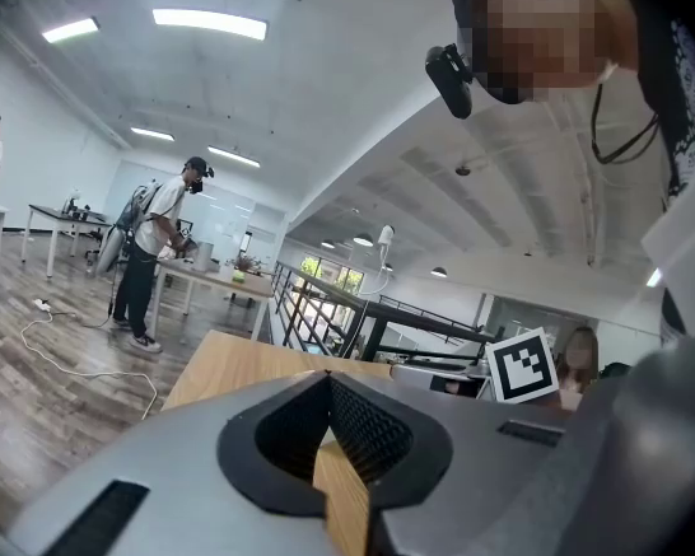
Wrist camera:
Which is farther from the spot the photo was taken from, point (299, 182) or point (155, 342)? Reply in plain English.
As for point (299, 182) and point (155, 342), the farther away is point (299, 182).
Which is nearest the camera out of point (438, 262) and point (405, 188)? Reply in plain English.
Weighing point (438, 262) against point (405, 188) for camera distance, the nearer is point (405, 188).
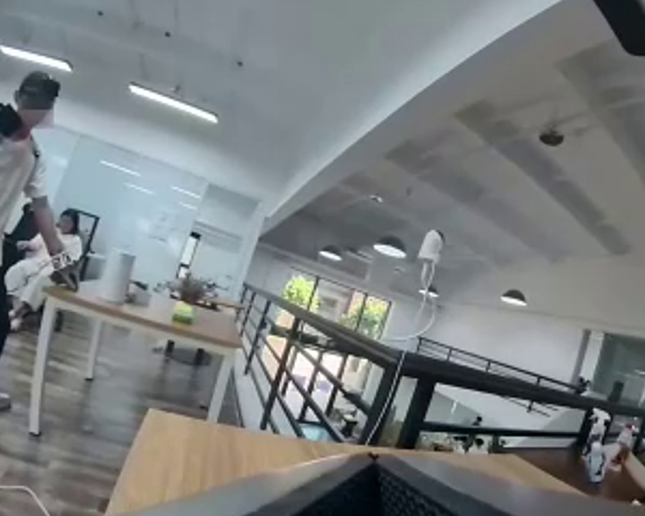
Which is farther from the spot the photo was taken from, point (134, 213) or point (205, 330)? Reply in plain English.
As for point (134, 213) and point (205, 330), the farther away is point (134, 213).
Which is nearest the camera out of point (327, 241) and point (519, 185)? Reply in plain English.
Weighing point (327, 241) against point (519, 185) for camera distance, the nearer is point (519, 185).
